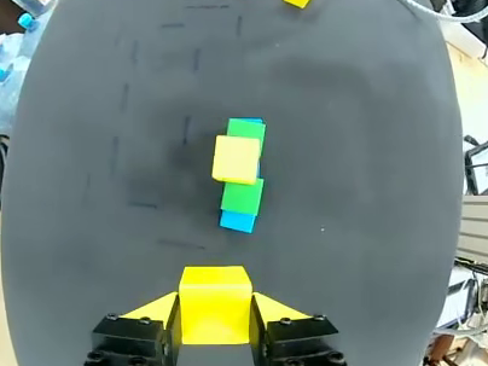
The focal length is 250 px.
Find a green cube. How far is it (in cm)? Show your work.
Location: (242, 197)
Endpoints: (223, 190), (260, 197)
Apparent size = √((260 − 223)² + (197 − 190)²) = 38 px
Physical size ≈ 3.0 cm
Distance = focal length × physical size / apparent size = 250 × 3.0 / 38 = 19.7 cm
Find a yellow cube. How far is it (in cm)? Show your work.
Location: (236, 155)
Endpoints: (234, 182), (238, 137)
Apparent size = √((238 − 234)² + (182 − 137)²) = 45 px
Physical size ≈ 3.2 cm
Distance = focal length × physical size / apparent size = 250 × 3.2 / 45 = 17.8 cm
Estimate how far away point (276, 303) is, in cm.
10.1
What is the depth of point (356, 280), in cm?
24.5
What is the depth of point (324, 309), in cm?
24.9
